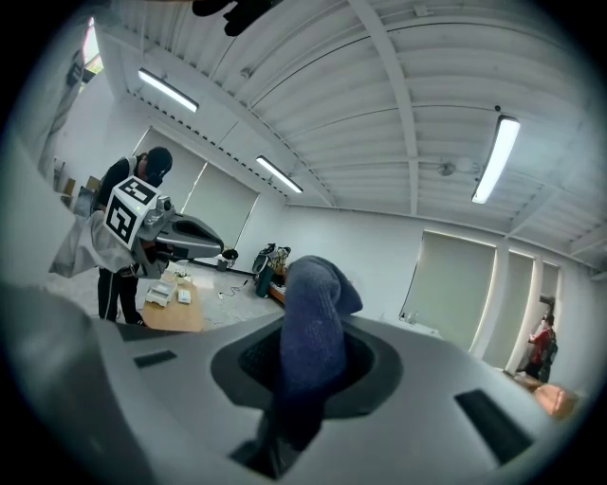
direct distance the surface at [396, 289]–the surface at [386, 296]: 0.22 meters.
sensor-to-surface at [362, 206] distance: 2.93 meters.
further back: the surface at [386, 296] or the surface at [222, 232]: The surface at [222, 232].
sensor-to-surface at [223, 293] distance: 2.32 meters.
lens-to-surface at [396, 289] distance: 2.26 meters.
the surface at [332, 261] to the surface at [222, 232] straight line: 3.00 meters.
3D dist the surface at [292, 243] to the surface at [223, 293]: 2.21 meters.
